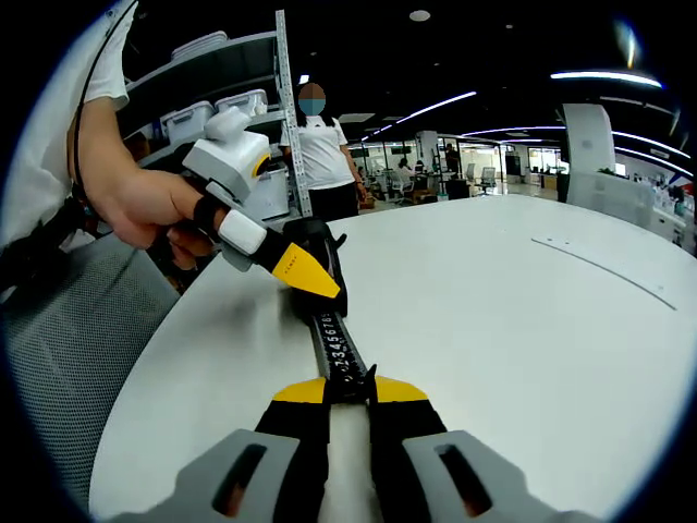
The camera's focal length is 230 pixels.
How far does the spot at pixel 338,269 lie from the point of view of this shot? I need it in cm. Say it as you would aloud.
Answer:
eighteen centimetres
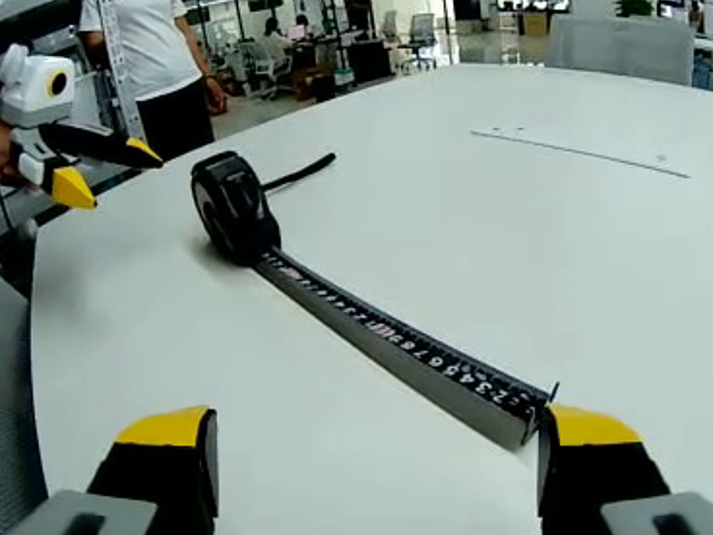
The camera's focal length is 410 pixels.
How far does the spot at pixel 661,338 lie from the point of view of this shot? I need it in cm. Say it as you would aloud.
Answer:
nineteen centimetres
